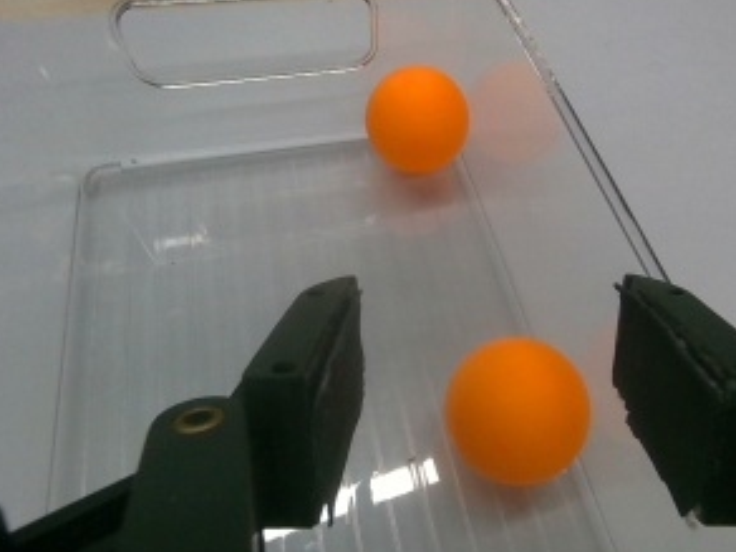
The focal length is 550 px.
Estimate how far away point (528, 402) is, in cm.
14.5
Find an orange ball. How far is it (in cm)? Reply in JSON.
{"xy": [515, 404], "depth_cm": 14.5}
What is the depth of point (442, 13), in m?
0.297
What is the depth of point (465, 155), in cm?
24.3
